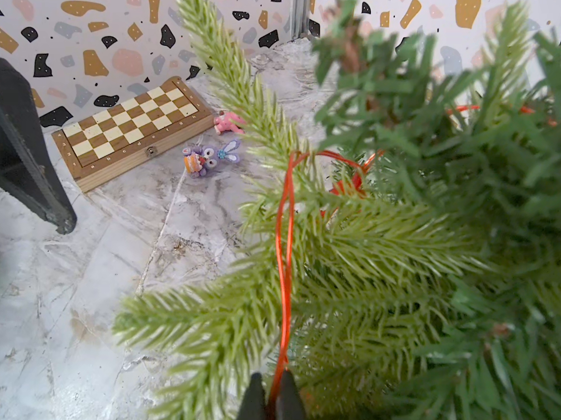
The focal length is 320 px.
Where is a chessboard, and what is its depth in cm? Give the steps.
Location: (104, 145)
Endpoints: (66, 164), (199, 97)
Size in the image = √((199 - 66)² + (164 - 97)²) = 149 px
Real size ≈ 24.3 cm
Distance = focal length · real size / size in the image = 320 · 24.3 / 149 = 52.2 cm
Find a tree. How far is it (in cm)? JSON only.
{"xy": [505, 278], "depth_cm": 9.8}
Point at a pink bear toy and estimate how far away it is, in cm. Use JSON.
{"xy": [225, 125], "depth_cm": 57.2}
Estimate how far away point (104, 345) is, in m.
0.385
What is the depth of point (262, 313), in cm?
9.9
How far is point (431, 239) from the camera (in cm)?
10.2
